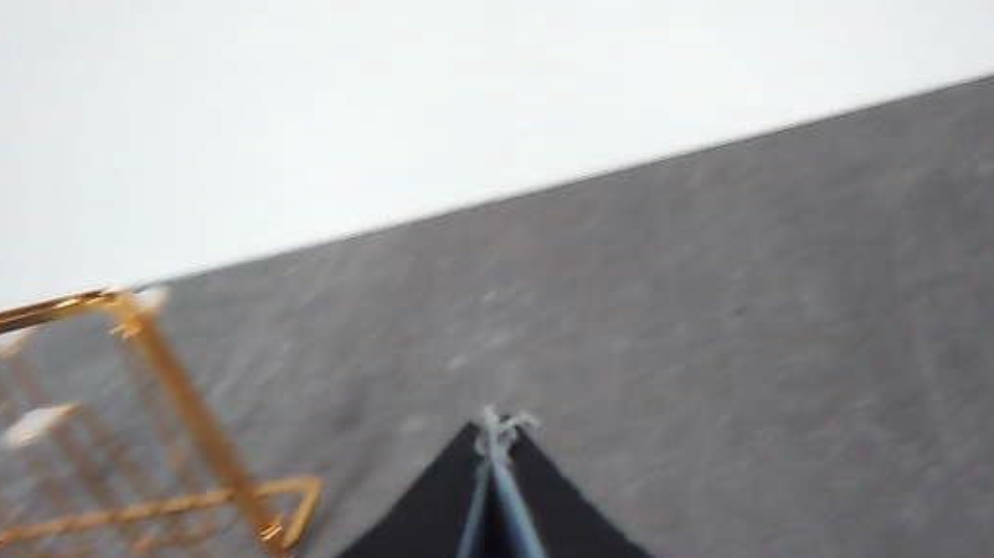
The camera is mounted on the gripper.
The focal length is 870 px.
Operator: Quick check: fingertips to the rack near (178,373), along the approach axis, how far, in cm? Round it. Reply in plain English.
Robot: That'd be 26cm.
Operator: Which way must you shift to be aligned with the rack near (178,373): left or right? Reply in plain English.
Robot: Looks like left.
